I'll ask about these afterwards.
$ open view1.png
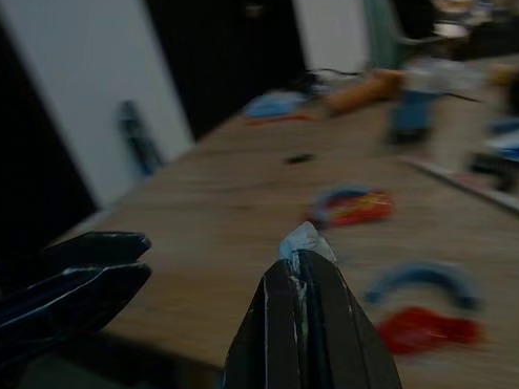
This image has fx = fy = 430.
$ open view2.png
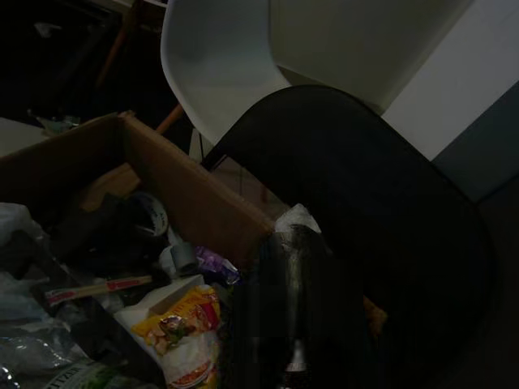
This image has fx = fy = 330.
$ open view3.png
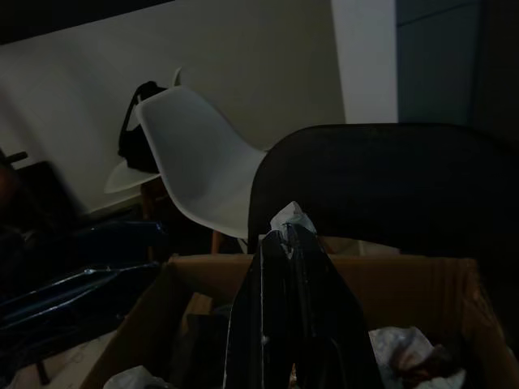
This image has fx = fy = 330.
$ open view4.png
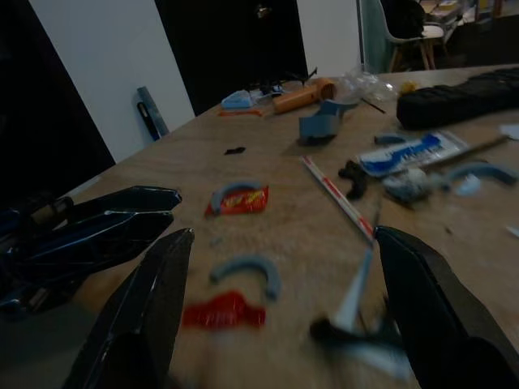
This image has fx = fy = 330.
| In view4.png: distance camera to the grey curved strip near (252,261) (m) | 0.272 |
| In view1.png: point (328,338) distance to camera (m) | 0.073 |
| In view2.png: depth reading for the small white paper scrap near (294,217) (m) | 0.105 |
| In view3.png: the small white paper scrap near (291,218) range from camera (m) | 0.113 |
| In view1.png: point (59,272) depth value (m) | 0.166 |
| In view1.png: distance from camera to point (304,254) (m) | 0.105 |
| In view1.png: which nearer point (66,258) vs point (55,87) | point (66,258) |
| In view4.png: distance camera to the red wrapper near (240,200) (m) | 0.359 |
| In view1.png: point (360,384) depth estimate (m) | 0.066 |
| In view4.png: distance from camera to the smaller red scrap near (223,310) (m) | 0.237 |
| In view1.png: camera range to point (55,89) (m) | 0.794 |
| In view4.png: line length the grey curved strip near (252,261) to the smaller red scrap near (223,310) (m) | 0.048 |
